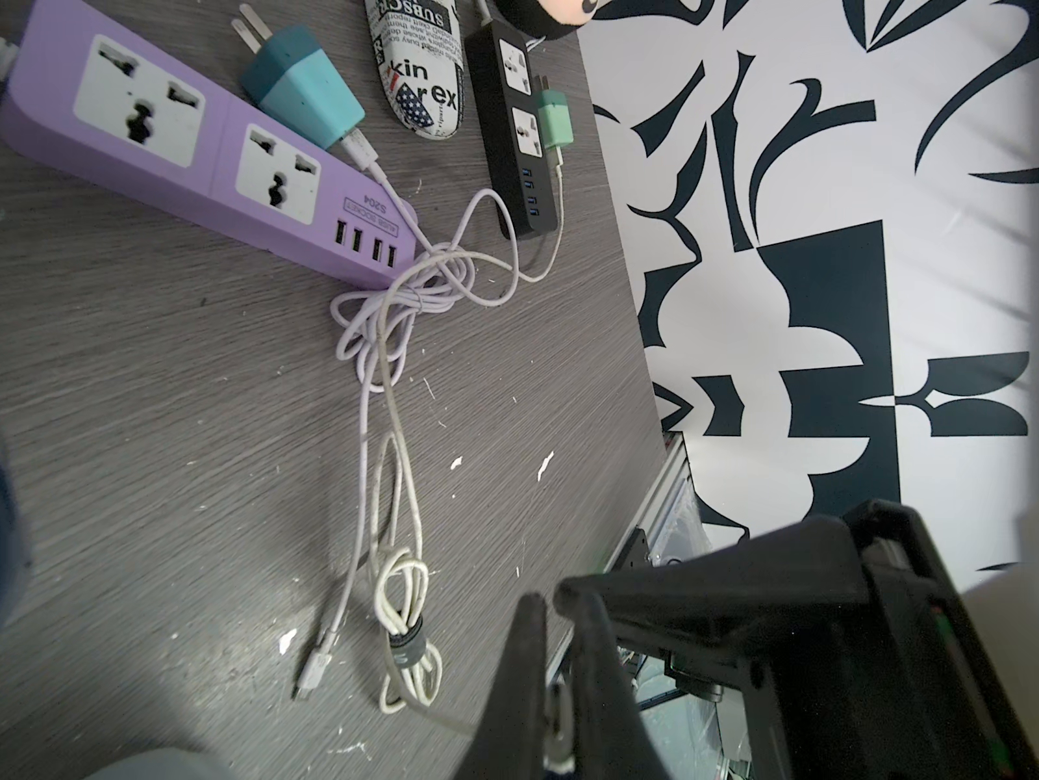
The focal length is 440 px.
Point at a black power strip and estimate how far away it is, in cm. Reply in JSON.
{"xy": [499, 66], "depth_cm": 35.7}
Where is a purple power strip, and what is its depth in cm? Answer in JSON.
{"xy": [347, 236], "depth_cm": 23.2}
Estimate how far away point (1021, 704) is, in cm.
9.0
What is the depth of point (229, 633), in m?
0.202
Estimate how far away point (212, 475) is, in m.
0.201
